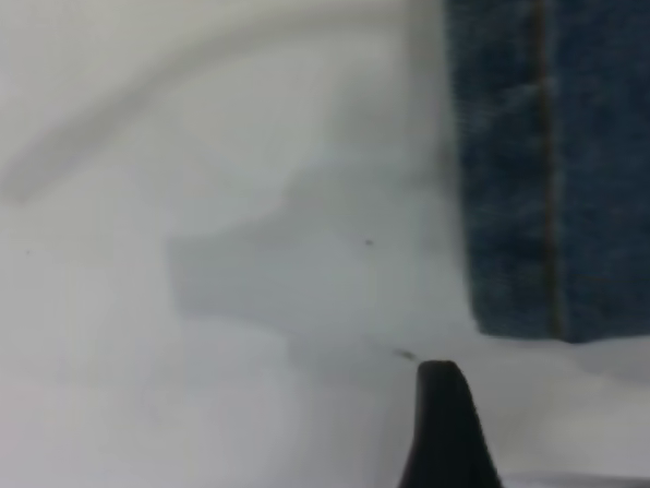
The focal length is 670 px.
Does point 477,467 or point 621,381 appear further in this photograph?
point 621,381

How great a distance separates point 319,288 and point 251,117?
42 millimetres

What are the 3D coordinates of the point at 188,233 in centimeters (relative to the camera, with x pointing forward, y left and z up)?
(14.8, 3.0, 0.2)

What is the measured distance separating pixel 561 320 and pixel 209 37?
0.315ft

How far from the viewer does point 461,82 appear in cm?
13.2

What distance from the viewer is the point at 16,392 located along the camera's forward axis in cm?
16.4

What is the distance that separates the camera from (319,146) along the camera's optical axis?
0.14 m

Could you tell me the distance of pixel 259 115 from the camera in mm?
138

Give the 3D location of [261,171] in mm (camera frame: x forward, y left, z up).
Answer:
(143, 14, 15)

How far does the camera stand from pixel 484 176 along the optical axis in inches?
5.45

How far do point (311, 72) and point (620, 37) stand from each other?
59mm

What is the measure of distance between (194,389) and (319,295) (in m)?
0.04

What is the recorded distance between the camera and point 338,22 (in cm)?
13.2

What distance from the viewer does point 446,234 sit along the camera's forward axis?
0.15 meters

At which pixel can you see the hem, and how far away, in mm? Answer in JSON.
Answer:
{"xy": [551, 164], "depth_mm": 136}

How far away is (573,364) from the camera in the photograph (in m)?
0.16

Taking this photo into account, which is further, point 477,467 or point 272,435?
point 272,435

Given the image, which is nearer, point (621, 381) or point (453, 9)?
point (453, 9)
